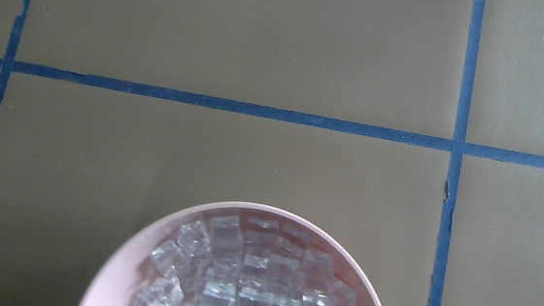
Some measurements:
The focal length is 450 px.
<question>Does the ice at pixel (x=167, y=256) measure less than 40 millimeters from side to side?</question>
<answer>Yes.</answer>
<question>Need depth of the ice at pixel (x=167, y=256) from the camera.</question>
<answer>324 millimeters.</answer>
